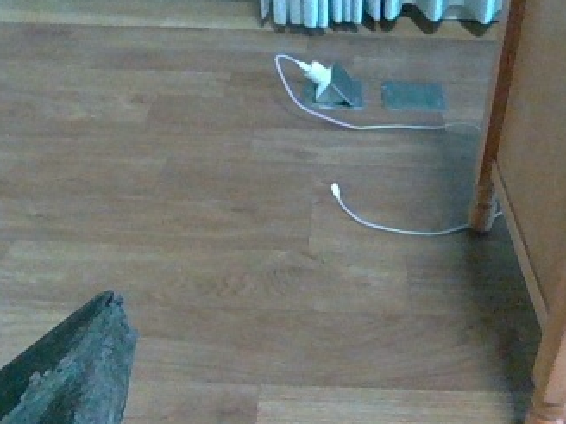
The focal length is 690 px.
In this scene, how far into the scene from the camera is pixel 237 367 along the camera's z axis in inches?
31.47

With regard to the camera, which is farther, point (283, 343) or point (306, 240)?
point (306, 240)

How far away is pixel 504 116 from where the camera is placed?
33.78 inches

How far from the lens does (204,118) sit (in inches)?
50.04

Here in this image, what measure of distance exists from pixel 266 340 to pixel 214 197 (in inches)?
12.07

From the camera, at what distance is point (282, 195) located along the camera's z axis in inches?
42.21

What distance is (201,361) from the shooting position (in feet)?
2.653

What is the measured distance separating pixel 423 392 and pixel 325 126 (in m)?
0.603

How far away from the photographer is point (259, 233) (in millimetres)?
999

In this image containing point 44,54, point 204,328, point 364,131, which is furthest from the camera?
point 44,54

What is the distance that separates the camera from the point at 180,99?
4.356 ft

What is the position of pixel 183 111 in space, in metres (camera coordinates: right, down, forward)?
(-0.182, -0.188, 1.289)

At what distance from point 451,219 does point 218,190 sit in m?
0.360

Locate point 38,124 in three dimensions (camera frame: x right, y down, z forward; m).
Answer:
(-0.429, -0.155, 1.247)

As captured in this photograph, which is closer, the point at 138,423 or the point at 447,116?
the point at 138,423

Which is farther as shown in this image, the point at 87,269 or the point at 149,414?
the point at 87,269

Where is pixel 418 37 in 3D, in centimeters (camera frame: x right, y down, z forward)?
(32.2, -41.6, 160.1)

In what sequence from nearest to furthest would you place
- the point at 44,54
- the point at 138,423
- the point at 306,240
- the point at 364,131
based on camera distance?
1. the point at 138,423
2. the point at 306,240
3. the point at 364,131
4. the point at 44,54

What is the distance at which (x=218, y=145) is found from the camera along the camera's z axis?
1.191 m

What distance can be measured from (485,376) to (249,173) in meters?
0.513

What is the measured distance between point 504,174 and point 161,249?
475mm

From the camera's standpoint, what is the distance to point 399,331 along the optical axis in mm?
836

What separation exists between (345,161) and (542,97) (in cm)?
50.7
